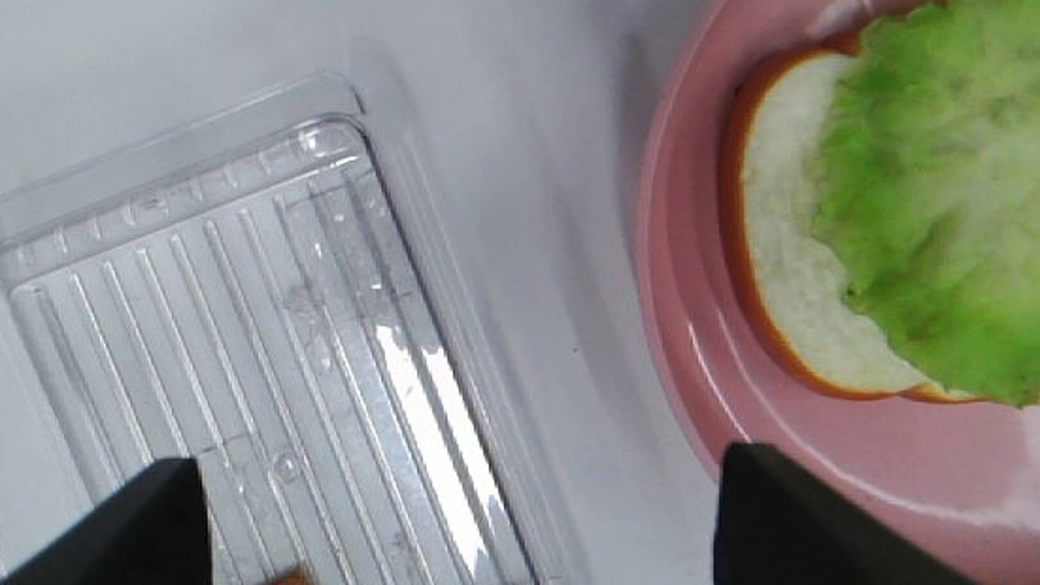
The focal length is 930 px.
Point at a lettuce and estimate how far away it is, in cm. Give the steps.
Position in the image: (939, 161)
Edges: (937, 4), (937, 380)
Size in pixels = 380 - 4 = 376 px
Physical size ≈ 9.5 cm
Distance from the camera = focal length * physical size / size in pixels = 930 * 9.5 / 376 = 23.5 cm
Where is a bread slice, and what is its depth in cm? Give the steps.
Position in the image: (788, 276)
Edges: (759, 64), (870, 397)
Size in pixels = sqrt((870 - 759)^2 + (397 - 64)^2) = 351 px
Physical size ≈ 9.4 cm
Distance from the camera = focal length * physical size / size in pixels = 930 * 9.4 / 351 = 24.9 cm
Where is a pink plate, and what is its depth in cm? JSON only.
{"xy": [963, 478], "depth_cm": 26.7}
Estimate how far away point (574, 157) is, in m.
0.270
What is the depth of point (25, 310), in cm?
28.2
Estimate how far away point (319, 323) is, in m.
0.278
